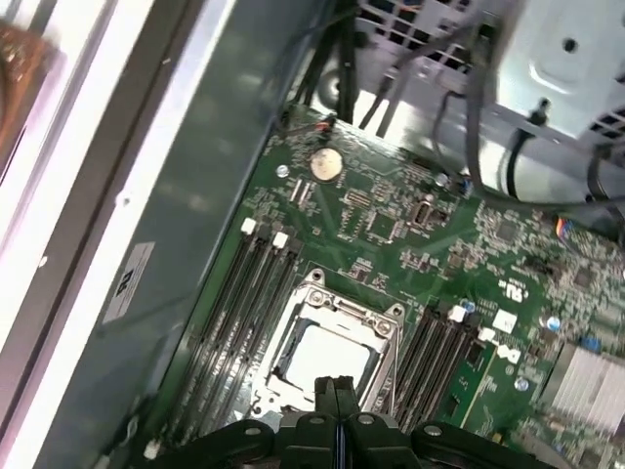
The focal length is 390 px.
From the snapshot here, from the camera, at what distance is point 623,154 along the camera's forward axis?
10.29 inches

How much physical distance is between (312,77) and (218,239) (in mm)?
127

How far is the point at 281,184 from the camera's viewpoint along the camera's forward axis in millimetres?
248

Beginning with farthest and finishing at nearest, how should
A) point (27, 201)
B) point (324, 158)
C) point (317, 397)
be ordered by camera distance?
point (27, 201) → point (324, 158) → point (317, 397)

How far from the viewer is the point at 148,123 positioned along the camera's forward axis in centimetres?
9.5

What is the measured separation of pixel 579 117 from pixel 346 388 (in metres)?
0.150

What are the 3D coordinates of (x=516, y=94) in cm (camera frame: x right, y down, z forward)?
(8.8, -6.3, 16.6)

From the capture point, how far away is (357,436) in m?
0.102

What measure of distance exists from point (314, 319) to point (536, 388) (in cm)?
15.2

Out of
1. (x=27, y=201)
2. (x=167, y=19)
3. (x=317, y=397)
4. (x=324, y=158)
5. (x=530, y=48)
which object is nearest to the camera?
(x=167, y=19)

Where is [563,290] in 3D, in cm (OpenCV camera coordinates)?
(16.4, 3.3, 24.9)

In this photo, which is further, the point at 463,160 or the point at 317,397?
the point at 463,160

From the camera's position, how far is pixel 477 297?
0.249 meters

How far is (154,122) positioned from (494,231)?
22.1 centimetres

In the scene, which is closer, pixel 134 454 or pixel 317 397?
pixel 317 397

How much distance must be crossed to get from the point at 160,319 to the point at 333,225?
11.6 cm

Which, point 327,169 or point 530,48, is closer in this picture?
point 530,48

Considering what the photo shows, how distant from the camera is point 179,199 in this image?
0.496 ft

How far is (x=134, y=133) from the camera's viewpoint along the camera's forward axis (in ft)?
0.312

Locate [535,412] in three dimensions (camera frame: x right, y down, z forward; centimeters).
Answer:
(14.6, 11.2, 24.8)

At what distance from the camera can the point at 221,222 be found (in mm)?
232

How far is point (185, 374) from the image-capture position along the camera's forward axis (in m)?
0.245

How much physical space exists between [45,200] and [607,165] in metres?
0.387
